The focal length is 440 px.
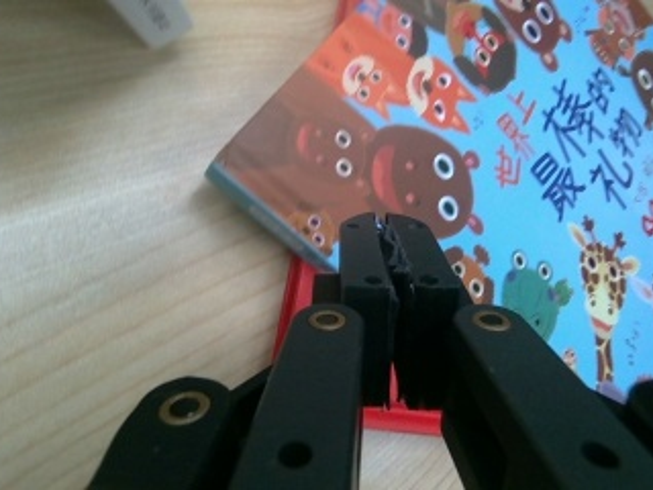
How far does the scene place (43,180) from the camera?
0.121 meters

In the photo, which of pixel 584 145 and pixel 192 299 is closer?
pixel 192 299

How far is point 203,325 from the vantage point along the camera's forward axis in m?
0.132

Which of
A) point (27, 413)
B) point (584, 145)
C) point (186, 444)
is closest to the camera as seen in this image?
point (186, 444)

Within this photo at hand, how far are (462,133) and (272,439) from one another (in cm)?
14.7

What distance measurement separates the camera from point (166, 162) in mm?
137

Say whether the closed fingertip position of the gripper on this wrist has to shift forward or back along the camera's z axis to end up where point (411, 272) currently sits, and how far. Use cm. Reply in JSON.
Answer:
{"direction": "back", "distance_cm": 3.2}

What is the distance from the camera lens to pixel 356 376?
61mm

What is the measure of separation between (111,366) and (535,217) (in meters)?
0.161

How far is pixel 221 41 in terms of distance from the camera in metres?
0.154

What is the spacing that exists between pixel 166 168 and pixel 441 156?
9.6cm

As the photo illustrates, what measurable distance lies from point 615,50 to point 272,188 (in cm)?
22.3

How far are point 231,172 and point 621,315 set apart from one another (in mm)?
177

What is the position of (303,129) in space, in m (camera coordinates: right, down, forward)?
(-0.007, -0.036, 0.139)

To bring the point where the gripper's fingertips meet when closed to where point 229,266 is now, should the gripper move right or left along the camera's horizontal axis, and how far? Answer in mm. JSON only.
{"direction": "left", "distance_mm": 43}

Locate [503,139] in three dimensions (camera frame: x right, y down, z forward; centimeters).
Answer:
(7.2, -4.3, 17.9)

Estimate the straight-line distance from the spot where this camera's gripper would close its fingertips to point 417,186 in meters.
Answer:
0.053

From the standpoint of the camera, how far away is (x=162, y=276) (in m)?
0.130

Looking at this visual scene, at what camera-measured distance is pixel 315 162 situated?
0.454ft

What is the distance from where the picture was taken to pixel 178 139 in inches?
5.53

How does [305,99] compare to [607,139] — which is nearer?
[305,99]

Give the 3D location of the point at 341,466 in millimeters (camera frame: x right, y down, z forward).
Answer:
(2, 24, 47)

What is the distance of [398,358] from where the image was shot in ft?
0.277

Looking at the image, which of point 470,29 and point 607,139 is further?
point 607,139

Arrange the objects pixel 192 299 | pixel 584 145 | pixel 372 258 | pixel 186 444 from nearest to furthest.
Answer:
pixel 186 444
pixel 372 258
pixel 192 299
pixel 584 145

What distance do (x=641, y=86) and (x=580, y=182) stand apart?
0.097m

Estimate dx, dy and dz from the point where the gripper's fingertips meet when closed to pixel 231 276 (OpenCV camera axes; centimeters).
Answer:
(-4.2, 0.3, 2.7)
